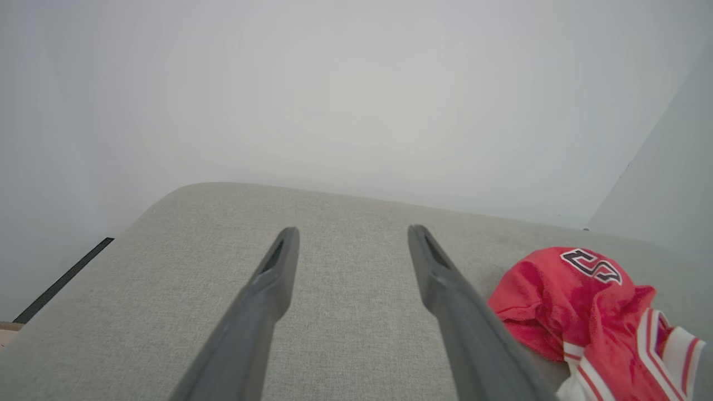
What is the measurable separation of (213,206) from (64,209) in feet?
1.66

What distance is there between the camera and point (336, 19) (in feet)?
1.59

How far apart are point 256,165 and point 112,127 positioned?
30.7 cm

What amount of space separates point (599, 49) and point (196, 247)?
0.83 meters

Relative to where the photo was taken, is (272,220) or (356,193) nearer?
(272,220)

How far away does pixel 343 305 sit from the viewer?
0.29 meters

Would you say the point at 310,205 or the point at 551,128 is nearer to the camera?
the point at 310,205

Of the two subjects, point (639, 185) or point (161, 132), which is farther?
point (639, 185)

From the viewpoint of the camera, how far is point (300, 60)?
51.8 centimetres

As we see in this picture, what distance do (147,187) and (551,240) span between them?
0.83 meters

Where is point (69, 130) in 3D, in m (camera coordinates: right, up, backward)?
(-0.615, 0.133, -0.552)

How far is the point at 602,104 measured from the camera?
2.014 feet

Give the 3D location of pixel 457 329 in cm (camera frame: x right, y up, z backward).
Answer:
(2.4, -3.3, -6.5)

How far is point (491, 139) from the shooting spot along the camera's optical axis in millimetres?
639

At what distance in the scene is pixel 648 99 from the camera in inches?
24.24

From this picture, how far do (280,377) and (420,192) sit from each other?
0.54 meters

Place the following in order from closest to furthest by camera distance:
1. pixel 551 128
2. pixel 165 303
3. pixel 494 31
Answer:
pixel 165 303
pixel 494 31
pixel 551 128

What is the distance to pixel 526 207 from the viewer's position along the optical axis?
749 millimetres

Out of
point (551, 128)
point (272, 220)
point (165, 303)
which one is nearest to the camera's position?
point (165, 303)

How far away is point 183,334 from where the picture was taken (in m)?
0.24

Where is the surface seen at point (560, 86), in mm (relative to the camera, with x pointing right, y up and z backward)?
(452, 234, -586)

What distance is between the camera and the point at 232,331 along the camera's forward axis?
6.0 cm

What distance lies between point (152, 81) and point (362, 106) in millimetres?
417
